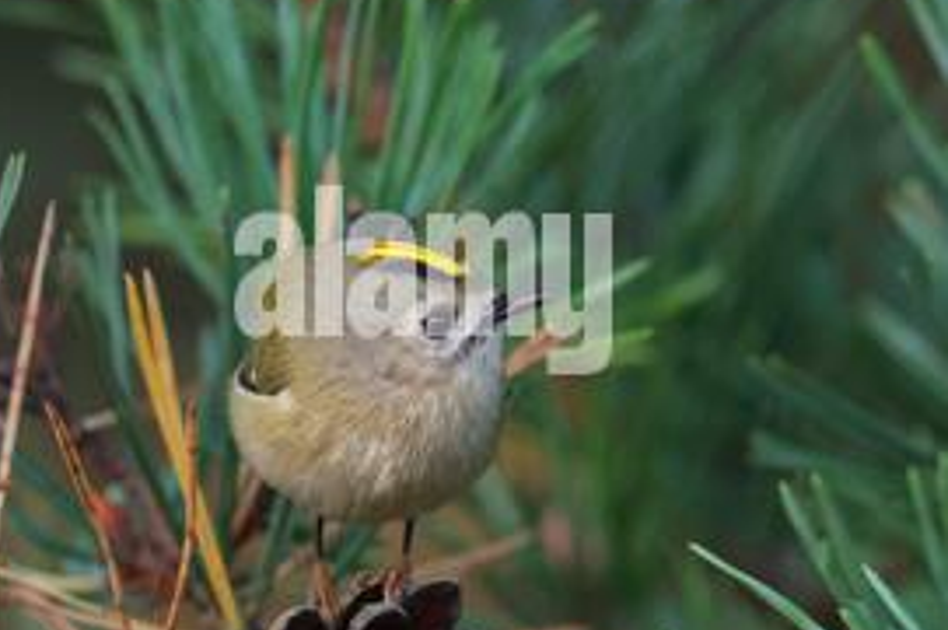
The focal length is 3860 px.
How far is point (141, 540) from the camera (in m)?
0.66
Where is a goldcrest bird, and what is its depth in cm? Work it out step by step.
Location: (376, 393)
Edge pixels: (316, 586), (456, 264)
Size in pixels = sqrt((456 - 316)^2 + (586 - 264)^2) = 351 px
Physical size: about 5.8 cm
Depth = focal length * physical size / size in pixels = 3860 * 5.8 / 351 = 63.8 cm
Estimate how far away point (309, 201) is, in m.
0.67
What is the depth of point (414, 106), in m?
0.67
